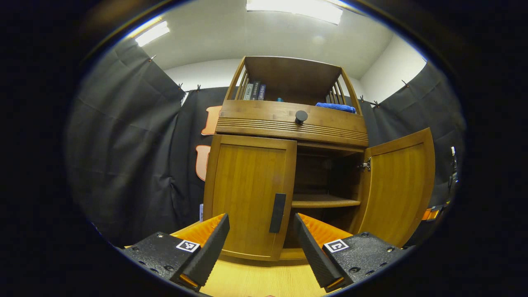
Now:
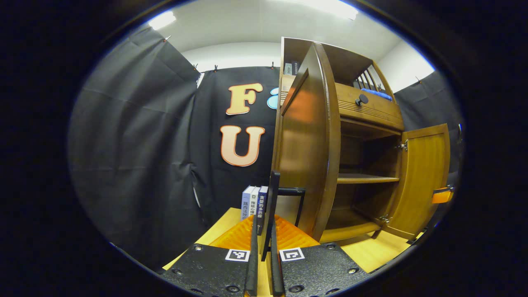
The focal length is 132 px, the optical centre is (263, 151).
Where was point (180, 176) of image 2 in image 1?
[160, 187]
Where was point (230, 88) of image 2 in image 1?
[207, 109]
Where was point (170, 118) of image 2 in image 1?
[153, 135]
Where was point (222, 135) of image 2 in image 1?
[197, 154]
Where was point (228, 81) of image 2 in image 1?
[208, 102]
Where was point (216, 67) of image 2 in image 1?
[199, 86]
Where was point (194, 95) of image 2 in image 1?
[177, 115]
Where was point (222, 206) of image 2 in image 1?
[197, 218]
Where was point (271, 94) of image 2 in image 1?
hidden
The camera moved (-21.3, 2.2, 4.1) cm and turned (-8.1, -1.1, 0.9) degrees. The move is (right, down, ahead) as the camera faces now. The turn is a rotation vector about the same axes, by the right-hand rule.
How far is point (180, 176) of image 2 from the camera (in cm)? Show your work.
Match in image 1: (160, 187)
Lens distortion: too large to triangulate
Depth ≈ 80.1 cm
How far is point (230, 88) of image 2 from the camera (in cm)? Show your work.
Match in image 1: (207, 109)
Lens distortion: too large to triangulate
Depth ≈ 98.3 cm
